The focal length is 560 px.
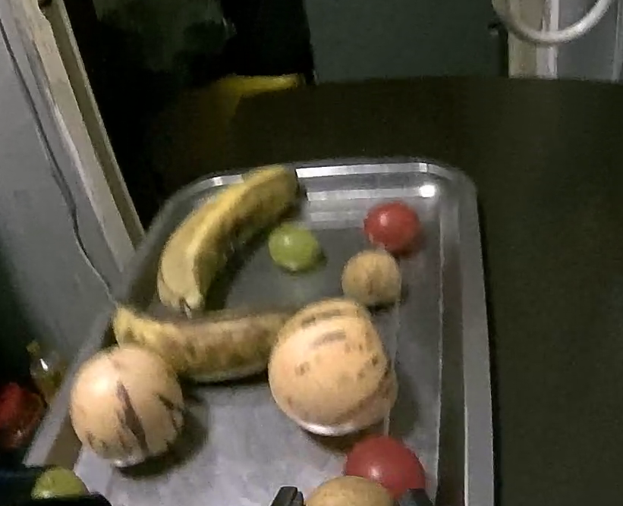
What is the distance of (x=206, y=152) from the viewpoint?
186.3 centimetres

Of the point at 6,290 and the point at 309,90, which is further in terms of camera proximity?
the point at 6,290

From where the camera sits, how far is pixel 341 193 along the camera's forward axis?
387mm

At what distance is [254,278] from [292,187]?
74 millimetres

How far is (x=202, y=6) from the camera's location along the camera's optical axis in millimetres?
1585

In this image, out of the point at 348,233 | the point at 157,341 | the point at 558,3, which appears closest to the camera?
the point at 157,341

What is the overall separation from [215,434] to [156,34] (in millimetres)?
1607

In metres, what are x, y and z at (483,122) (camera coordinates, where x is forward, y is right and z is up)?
(0.453, 0.140, 0.113)

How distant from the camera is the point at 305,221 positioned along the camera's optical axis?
37.1 centimetres

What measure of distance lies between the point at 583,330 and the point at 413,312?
0.088 metres

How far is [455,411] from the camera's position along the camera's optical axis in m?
0.224

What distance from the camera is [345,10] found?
110.8 centimetres

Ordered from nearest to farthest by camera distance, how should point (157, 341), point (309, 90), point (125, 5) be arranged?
point (157, 341), point (309, 90), point (125, 5)

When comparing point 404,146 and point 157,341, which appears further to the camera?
point 404,146

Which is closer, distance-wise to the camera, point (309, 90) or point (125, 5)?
point (309, 90)

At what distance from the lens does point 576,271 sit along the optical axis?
0.972 feet

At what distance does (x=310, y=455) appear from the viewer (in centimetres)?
23.2

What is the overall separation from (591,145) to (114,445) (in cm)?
39.6

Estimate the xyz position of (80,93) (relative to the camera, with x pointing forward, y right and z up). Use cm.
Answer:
(88.4, -38.8, 28.3)

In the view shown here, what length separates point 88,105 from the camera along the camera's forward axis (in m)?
0.902

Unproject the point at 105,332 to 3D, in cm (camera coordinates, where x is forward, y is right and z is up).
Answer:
(29.6, -11.4, -4.0)

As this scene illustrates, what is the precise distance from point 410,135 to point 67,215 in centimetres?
76.1

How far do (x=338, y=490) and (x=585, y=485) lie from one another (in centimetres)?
12.7
